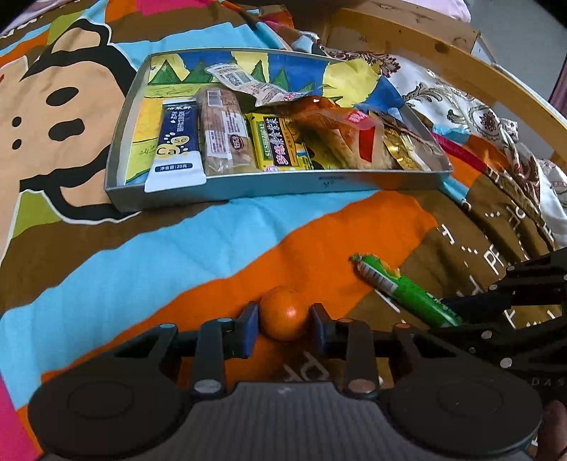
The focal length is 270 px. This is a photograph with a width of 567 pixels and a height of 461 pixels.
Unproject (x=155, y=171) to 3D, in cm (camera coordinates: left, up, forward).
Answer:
(9.6, 5.5, 17.0)

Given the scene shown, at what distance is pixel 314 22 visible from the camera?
50.9cm

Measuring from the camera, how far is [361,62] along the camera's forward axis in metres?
0.339

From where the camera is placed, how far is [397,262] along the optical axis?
0.196m

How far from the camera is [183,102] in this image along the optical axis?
10.28 inches

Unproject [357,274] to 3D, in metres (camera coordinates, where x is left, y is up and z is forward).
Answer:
(-0.052, -0.020, 0.185)

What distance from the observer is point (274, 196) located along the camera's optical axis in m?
0.222

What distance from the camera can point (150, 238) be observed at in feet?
0.576

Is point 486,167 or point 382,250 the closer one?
point 382,250

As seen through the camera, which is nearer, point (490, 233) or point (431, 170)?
point (490, 233)

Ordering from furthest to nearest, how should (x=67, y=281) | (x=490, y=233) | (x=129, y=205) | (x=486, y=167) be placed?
(x=486, y=167)
(x=490, y=233)
(x=129, y=205)
(x=67, y=281)

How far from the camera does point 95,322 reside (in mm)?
125

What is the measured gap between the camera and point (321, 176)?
21.0cm

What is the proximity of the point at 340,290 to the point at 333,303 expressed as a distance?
0.038 feet

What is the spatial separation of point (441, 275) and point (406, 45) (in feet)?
1.633

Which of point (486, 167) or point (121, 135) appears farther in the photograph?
point (486, 167)

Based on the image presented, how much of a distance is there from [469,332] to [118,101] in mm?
405

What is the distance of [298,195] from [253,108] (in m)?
0.122

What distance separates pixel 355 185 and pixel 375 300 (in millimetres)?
111

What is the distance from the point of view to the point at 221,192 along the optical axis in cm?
20.0

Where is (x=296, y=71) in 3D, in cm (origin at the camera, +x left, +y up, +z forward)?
(-1.6, 26.4, 33.2)

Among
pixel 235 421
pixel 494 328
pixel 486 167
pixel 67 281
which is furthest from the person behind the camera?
pixel 486 167

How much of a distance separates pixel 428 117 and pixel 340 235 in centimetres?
28.4
